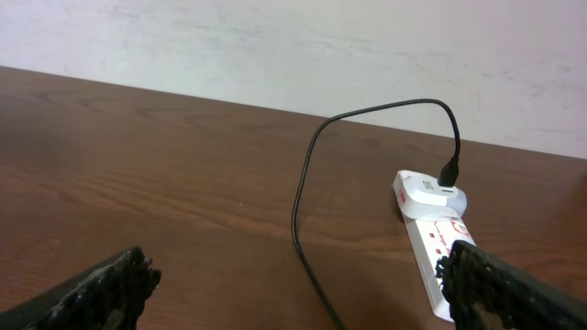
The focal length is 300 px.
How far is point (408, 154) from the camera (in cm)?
50.7
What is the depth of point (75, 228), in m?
0.298
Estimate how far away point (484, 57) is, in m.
0.527
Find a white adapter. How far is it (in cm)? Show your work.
Pixel: (433, 204)
Edge pixels: (414, 250), (468, 232)
Size in the image = sqrt((468 - 414)**2 + (250 - 232)**2) = 57 px
Actual size ~ 5.8 cm
Depth = focal length * actual size / size in the image = 300 * 5.8 / 57 = 30.5 cm
